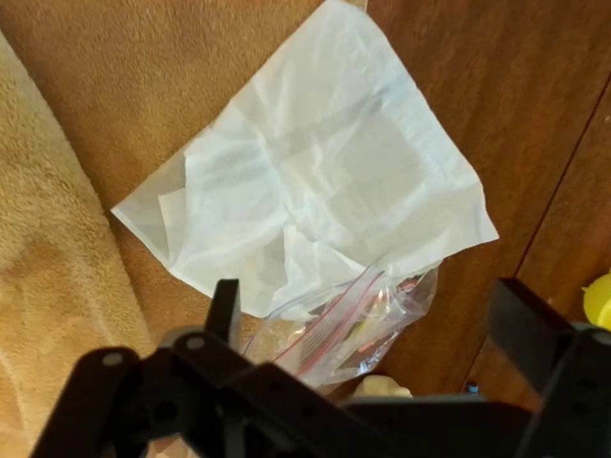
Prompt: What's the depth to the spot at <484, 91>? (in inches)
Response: Somewhere near 12.2 in.

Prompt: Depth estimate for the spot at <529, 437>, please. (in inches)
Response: Roughly 3.1 in.

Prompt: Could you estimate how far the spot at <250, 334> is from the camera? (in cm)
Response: Maybe 34.9 cm.

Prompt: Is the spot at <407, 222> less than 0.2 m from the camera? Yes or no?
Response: No.

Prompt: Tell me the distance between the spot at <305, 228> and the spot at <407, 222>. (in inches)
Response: 2.8 in or so.

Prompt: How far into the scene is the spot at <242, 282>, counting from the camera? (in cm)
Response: Roughly 33.0 cm from the viewpoint.

